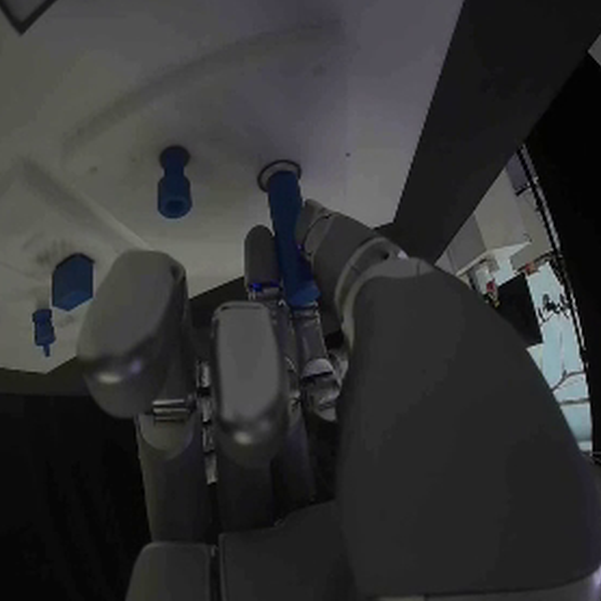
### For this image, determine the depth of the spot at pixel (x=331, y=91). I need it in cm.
It's 11 centimetres away.

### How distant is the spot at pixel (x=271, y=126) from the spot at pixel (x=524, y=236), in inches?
roughly 71 inches

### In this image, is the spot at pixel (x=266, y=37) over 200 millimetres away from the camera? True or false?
false

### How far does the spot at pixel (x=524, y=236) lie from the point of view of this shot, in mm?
Close to 1351 millimetres.

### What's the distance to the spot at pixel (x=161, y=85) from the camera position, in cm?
That's 9 centimetres.

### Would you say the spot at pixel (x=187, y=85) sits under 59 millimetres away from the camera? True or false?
false

